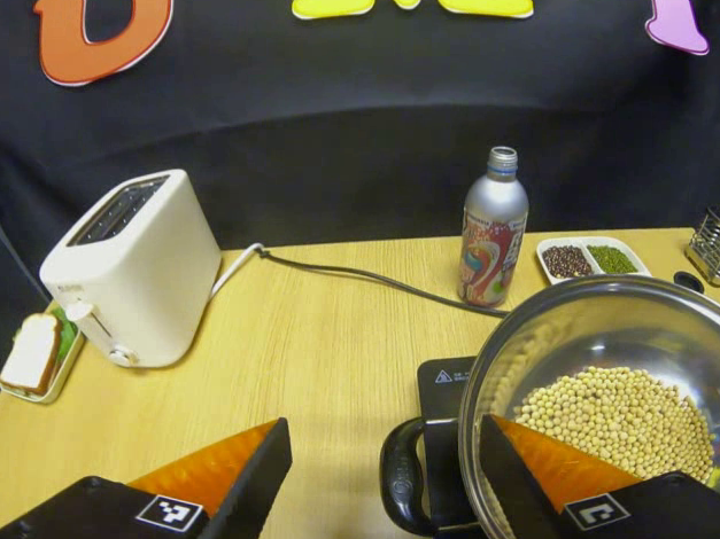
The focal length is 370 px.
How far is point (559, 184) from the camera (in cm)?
57.1
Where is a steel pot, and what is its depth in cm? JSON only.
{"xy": [636, 325], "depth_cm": 23.9}
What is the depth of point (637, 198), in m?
0.605
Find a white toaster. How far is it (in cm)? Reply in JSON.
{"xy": [136, 267], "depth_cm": 26.8}
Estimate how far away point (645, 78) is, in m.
0.436
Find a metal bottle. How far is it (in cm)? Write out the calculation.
Position in the image: (493, 227)
Endpoints: (463, 223), (525, 230)
Span in pixels = √((525 - 463)² + (230 - 223)²) = 62 px
True span ≈ 5.7 cm
Depth = focal length · true span / span in pixels = 370 · 5.7 / 62 = 34.0 cm
